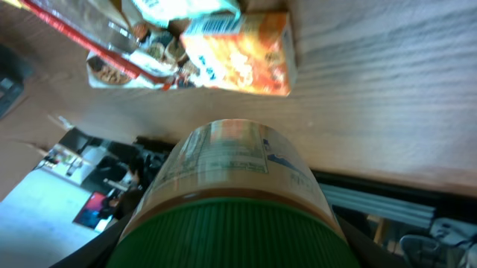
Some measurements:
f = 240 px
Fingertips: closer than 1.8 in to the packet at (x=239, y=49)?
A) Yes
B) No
B
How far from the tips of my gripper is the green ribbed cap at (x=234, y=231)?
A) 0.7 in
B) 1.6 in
B
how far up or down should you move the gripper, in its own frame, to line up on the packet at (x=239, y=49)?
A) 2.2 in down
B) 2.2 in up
B
